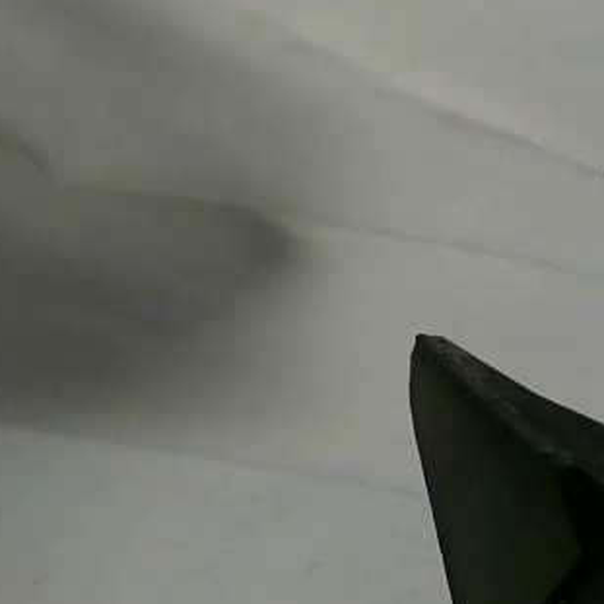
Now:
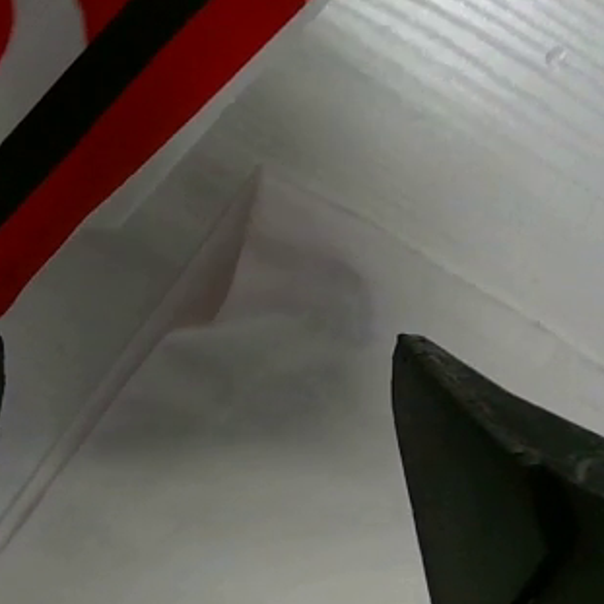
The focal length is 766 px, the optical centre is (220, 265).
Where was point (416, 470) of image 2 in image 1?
on the gripper
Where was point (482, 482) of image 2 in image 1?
on the gripper
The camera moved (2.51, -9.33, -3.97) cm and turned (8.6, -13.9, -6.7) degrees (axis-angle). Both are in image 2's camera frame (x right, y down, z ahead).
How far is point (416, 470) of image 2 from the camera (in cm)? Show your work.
In image 1: it moves with the camera, so can't triangulate
Depth by eye ≈ 12.9 cm
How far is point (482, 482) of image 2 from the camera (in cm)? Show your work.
In image 1: it moves with the camera, so can't triangulate
Depth by eye ≈ 9.5 cm
